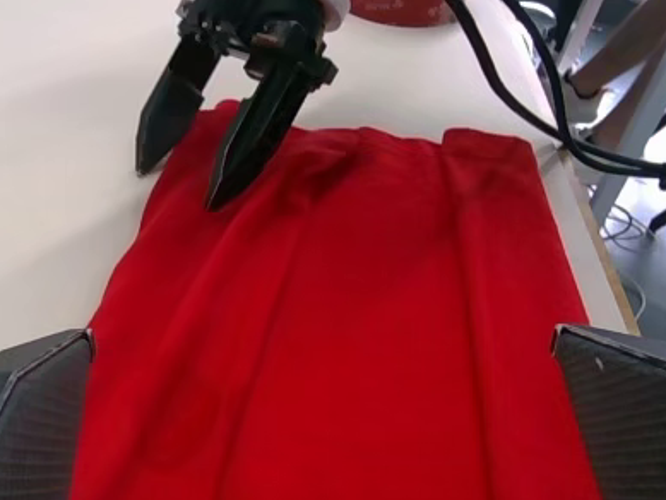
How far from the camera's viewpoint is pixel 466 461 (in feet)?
0.73

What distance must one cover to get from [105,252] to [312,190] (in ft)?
0.34

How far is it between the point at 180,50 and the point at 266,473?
21.6 cm

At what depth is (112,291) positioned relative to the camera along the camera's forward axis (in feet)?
0.85

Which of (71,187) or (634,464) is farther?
(71,187)

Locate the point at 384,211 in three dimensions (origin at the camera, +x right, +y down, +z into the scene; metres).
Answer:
(0.023, -0.018, 0.328)

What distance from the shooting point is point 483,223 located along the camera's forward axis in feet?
1.07

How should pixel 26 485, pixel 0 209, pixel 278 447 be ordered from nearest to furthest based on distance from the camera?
pixel 26 485 → pixel 278 447 → pixel 0 209

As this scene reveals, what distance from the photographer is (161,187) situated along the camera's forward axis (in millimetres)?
320

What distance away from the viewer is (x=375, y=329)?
0.876 ft

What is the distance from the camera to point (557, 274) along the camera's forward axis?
307mm

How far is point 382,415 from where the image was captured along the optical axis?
0.23 m

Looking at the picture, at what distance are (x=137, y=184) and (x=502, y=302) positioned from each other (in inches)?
7.02

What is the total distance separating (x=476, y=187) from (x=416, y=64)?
15.6cm

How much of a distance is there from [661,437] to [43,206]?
0.29m

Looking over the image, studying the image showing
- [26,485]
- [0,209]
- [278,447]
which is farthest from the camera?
[0,209]

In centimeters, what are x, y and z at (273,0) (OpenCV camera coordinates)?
(-2.6, -10.4, 28.8)

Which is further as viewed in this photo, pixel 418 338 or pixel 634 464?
pixel 418 338

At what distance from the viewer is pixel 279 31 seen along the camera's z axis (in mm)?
290

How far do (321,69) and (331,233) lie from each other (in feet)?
0.24

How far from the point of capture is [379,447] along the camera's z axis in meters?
0.22

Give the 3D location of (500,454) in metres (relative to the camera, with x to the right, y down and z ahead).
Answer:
(0.054, 0.067, 0.223)

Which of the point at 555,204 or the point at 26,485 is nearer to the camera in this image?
the point at 26,485
